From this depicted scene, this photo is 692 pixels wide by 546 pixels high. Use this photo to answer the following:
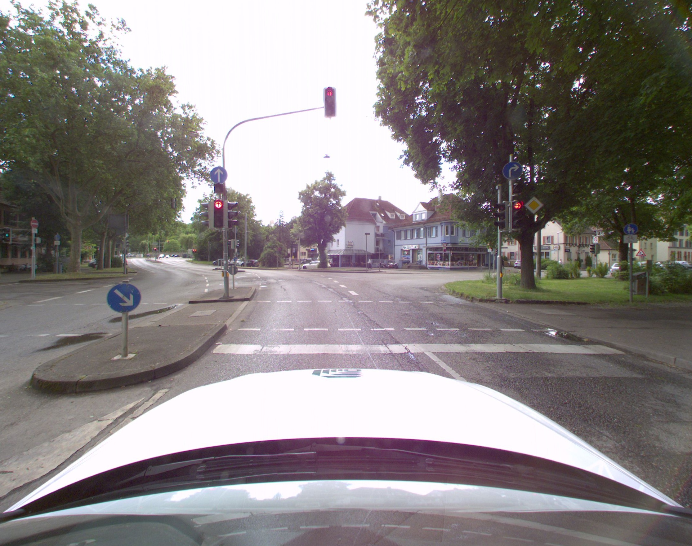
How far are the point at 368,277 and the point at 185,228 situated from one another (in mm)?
41846

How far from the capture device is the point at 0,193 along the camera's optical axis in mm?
23511

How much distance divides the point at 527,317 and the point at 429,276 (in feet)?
64.3

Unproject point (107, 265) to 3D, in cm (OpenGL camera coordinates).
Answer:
(-3092, 95, -3746)

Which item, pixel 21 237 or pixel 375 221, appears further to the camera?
pixel 375 221

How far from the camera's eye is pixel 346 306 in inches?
369

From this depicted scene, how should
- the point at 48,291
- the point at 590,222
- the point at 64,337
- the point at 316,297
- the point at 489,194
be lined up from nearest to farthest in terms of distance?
the point at 64,337 → the point at 316,297 → the point at 489,194 → the point at 48,291 → the point at 590,222

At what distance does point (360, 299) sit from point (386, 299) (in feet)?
3.09

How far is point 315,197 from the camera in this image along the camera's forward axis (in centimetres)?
3298

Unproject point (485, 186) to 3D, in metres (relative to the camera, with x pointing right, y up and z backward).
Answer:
(6.69, 4.14, -14.59)

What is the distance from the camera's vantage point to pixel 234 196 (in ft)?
229

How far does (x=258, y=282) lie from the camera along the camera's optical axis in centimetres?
1836

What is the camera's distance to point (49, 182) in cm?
2479

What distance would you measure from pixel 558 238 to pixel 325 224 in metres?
40.9

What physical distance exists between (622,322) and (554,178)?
6.86 m

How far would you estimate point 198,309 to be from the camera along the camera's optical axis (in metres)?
8.69

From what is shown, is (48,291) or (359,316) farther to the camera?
(48,291)

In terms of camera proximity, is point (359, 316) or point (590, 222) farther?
point (590, 222)

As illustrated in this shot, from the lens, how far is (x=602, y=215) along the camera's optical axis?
82.0ft

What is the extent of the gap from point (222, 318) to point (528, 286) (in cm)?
1391

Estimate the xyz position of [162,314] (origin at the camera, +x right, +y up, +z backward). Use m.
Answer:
(-5.13, -1.13, -8.24)

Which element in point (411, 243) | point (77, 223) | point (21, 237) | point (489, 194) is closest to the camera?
point (489, 194)

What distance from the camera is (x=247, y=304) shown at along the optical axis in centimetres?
945
